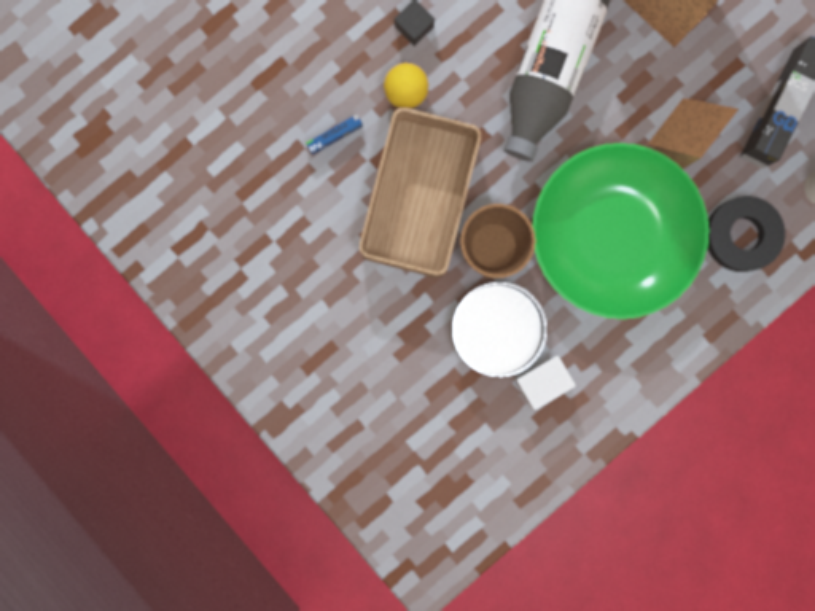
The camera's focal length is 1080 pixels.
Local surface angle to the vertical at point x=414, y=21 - 89 deg
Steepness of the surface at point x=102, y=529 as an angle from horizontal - 90 deg
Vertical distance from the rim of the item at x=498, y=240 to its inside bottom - 52 mm
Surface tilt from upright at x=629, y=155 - 40 deg
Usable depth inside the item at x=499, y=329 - 25 mm
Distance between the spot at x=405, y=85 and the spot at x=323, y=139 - 93 mm
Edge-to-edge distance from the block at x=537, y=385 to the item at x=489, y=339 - 6 mm
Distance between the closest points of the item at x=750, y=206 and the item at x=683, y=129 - 49 mm
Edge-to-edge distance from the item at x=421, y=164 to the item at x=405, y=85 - 5 mm
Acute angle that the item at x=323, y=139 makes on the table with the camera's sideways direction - 30 deg
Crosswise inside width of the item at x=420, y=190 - 79 mm
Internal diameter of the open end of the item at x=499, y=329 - 84 mm
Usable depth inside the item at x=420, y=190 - 44 mm
